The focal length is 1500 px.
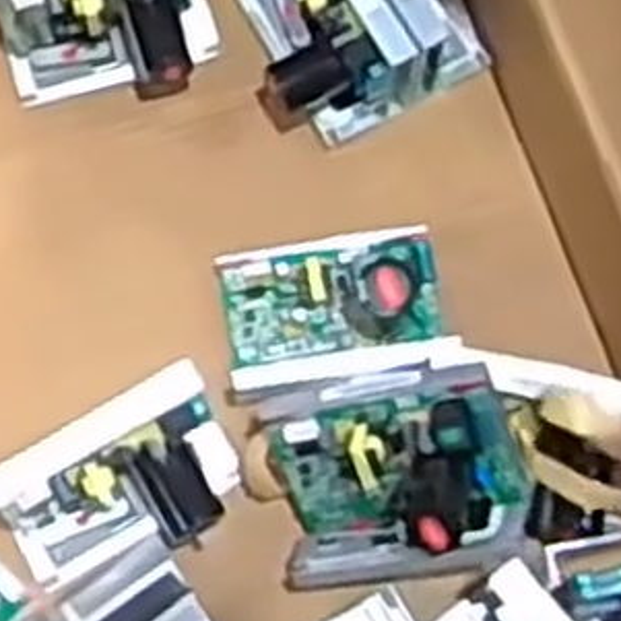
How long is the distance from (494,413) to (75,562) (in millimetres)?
223

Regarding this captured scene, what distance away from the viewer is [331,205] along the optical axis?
0.83 metres

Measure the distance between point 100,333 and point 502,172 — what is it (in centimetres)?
23.3

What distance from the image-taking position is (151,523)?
74.9 centimetres

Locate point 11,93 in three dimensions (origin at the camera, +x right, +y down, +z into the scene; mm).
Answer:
(-163, -118, 809)

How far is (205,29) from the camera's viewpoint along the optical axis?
807 millimetres

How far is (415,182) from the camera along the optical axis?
0.84m

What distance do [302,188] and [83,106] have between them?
128 mm

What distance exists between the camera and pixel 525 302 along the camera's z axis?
0.81 metres

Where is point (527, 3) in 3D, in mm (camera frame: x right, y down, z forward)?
(108, -153, 742)

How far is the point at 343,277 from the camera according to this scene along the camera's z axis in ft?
2.52

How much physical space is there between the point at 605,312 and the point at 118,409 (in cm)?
25.8

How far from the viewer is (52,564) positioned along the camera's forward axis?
2.462 ft

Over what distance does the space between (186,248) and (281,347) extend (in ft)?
0.25

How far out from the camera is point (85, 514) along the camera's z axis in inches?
29.43

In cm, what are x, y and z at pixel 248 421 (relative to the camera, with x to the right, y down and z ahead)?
(-3.1, 5.5, 75.2)

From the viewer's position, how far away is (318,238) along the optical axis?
0.82 meters

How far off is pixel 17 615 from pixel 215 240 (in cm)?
21.6
